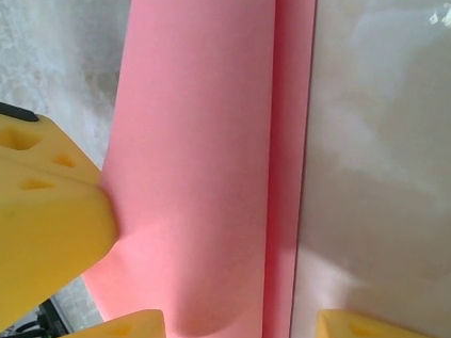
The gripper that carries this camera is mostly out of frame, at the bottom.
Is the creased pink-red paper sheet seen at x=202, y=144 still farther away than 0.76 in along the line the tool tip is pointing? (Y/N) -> N
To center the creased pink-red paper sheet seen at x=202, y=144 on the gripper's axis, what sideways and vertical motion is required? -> 0.3 in to the left; 1.6 in up
